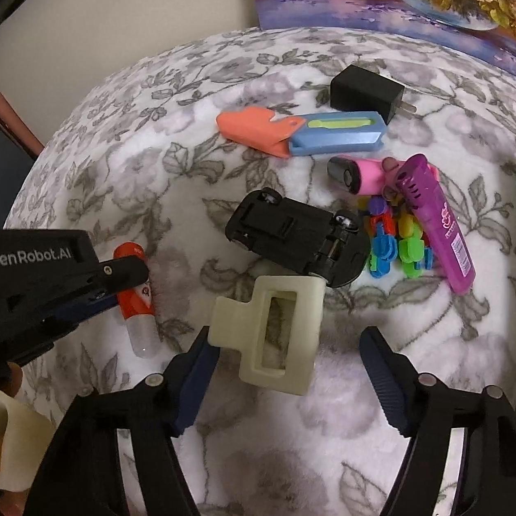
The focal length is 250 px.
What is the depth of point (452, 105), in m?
0.160
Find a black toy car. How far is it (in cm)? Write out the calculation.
Pixel: (293, 238)
Endpoints: (286, 268), (311, 205)
Size in pixels = √((311 − 286)² + (268 − 205)²) = 68 px
Real size ≈ 3.3 cm
Depth = focal length × real size / size in pixels = 250 × 3.3 / 68 = 12.1 cm
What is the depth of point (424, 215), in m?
0.094
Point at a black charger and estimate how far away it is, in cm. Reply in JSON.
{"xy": [365, 93], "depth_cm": 14.9}
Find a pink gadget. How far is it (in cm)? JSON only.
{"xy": [365, 174], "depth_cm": 10.6}
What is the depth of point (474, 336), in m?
0.110
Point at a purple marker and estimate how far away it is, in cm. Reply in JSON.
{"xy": [438, 221], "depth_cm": 9.4}
